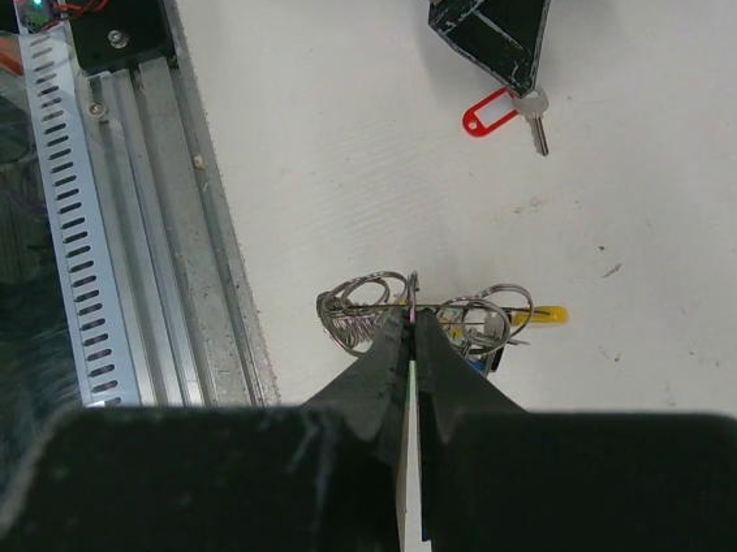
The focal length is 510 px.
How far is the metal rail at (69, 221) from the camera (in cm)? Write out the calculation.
Physical span ~ 3.6 cm
Opposite edges: (51, 225), (100, 215)
Apparent span = sqrt((100 - 51)**2 + (225 - 215)**2) = 50 px
Distance = focal length * physical span / apparent span = 510 * 3.6 / 50 = 36.7 cm
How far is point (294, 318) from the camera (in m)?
0.335
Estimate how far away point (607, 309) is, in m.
0.327
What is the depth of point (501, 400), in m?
0.084
